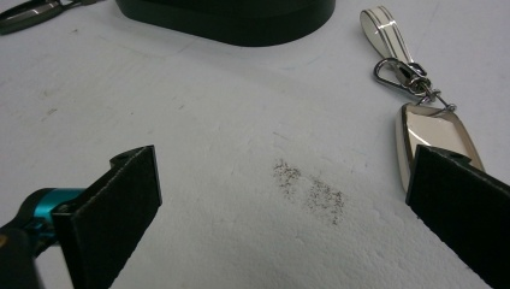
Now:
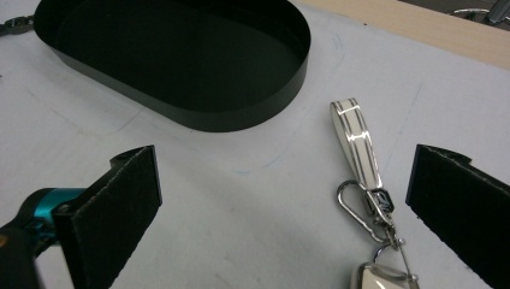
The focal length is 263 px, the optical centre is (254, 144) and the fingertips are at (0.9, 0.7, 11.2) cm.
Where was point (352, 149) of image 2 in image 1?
[382, 35]
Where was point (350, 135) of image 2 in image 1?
[380, 25]
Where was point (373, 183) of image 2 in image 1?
[405, 60]
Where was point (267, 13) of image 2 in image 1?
out of view
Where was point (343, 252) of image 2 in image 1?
[385, 110]
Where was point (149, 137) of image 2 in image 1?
[204, 54]
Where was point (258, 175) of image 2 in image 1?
[302, 69]
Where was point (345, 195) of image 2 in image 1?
[382, 72]
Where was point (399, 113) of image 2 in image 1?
[421, 22]
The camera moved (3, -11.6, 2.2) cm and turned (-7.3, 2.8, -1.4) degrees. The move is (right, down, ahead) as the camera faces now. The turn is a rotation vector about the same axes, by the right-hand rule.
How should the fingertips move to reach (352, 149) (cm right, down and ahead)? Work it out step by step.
Match in image 1: (382, 35)
Lens distortion: small
Corrected for the turn = (382, 35) rotated by (7.3, -2.8, 1.4) degrees = (377, 0)
Shift in y = 0 - 149 = -149 px
Pixels from centre = 0 - 144 = -144 px
Depth = (focal length * move down - pixels from centre * move ahead) / shift = (263 * (-11.6) - (-144) * 2.2) / (-149) = (-3050.8 - (-316.8)) / (-149) = -2734 / (-149) = 18.3 cm
Right of the camera = (x - centre x) * depth / focal length = (352 - 254) * 18.3 / 263 = 6.8 cm
Down from the camera = (y - centre y) * depth / focal length = (149 - 144) * 18.3 / 263 = 0.3 cm
From the fingertips = (right, down, depth) - fingertips = (6.8, 0.3, 18.3) - (0.9, 0.7, 11.2) = (5.9, -0.4, 7.1) cm
If I closed now, would that point be between the fingertips? no
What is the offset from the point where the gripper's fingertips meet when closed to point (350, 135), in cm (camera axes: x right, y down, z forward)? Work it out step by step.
Match in image 1: (380, 25)
Lens distortion: small
Corrected for the turn = (380, 25) rotated by (7.3, -2.8, 1.4) degrees = (376, -11)
Shift in y = -11 - 135 = -146 px
Pixels from centre = -11 - 144 = -155 px
Depth = (focal length * move down - pixels from centre * move ahead) / shift = (263 * (-11.6) - (-155) * 2.2) / (-146) = (-3050.8 - (-341)) / (-146) = -2709.8 / (-146) = 18.6 cm
Right of the camera = (x - centre x) * depth / focal length = (350 - 254) * 18.6 / 263 = 6.8 cm
Down from the camera = (y - centre y) * depth / focal length = (135 - 144) * 18.6 / 263 = -0.6 cm
From the fingertips = (right, down, depth) - fingertips = (6.8, -0.6, 18.6) - (0.9, 0.7, 11.2) = (5.9, -1.3, 7.4) cm
If I closed now, would that point be between the fingertips? no
